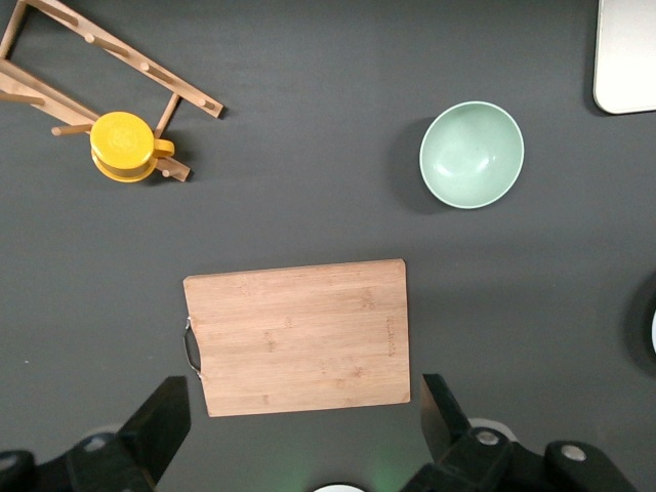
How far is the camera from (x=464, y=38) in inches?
20.70

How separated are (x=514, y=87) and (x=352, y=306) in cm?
38.3

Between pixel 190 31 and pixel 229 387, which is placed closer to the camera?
pixel 190 31

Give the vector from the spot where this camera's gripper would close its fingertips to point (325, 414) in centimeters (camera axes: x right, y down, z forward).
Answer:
(0.1, 21.1, 49.6)

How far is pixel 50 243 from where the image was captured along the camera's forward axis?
23.25 inches

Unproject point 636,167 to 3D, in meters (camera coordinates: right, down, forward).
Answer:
(0.438, -0.119, 0.566)

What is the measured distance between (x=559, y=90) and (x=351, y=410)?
57.3 cm

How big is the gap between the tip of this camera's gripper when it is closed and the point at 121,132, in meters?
0.421

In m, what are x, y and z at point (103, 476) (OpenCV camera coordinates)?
(-0.051, 0.050, 0.087)

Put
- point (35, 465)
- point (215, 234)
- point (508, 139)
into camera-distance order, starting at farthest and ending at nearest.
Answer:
point (215, 234) > point (508, 139) > point (35, 465)

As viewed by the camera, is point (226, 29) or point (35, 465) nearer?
point (35, 465)

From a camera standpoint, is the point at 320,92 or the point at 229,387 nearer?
the point at 320,92

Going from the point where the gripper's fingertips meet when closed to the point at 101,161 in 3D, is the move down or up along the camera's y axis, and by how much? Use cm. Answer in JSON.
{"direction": "up", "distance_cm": 16.5}

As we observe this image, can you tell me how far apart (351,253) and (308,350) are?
0.166 m

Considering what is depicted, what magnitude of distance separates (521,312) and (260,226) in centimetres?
42.3

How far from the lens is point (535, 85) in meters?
0.540

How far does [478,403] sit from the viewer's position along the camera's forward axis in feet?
2.150

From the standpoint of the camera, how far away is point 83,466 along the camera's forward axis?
0.095m

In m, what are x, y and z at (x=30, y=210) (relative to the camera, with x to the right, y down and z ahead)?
(-0.442, -0.059, 0.579)

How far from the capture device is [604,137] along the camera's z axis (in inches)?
21.90

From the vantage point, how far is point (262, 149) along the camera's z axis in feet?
1.835

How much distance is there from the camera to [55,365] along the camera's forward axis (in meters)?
0.639

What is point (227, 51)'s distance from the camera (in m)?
0.528

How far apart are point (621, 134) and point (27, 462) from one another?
2.298ft

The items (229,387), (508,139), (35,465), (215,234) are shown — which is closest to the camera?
(35,465)

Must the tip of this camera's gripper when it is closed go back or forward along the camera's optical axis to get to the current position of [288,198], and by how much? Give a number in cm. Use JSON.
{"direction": "forward", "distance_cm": 41.2}

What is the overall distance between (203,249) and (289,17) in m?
0.342
